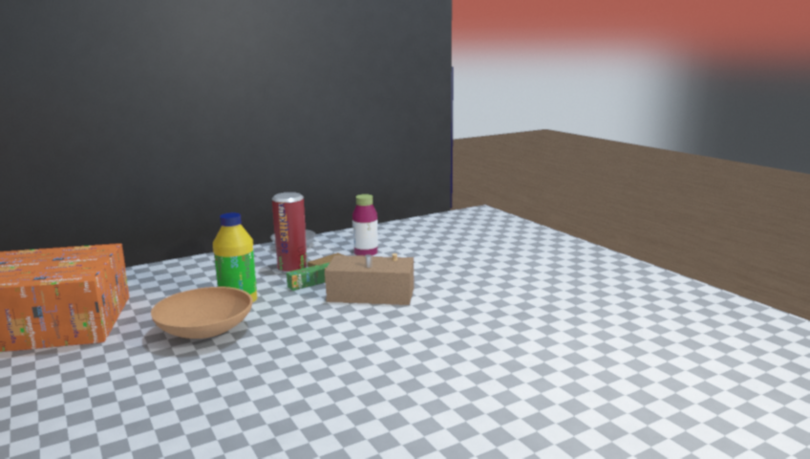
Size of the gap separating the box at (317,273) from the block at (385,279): 2 centimeters
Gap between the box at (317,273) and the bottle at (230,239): 5 centimeters
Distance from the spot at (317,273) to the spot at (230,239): 16 centimeters
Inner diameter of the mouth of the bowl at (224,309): 13 centimeters
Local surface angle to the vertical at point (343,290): 0 degrees
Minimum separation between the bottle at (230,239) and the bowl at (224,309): 1 centimeter
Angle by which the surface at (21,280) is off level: 0 degrees
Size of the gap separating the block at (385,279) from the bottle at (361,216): 14 centimeters
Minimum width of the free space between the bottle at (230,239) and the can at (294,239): 9 centimeters
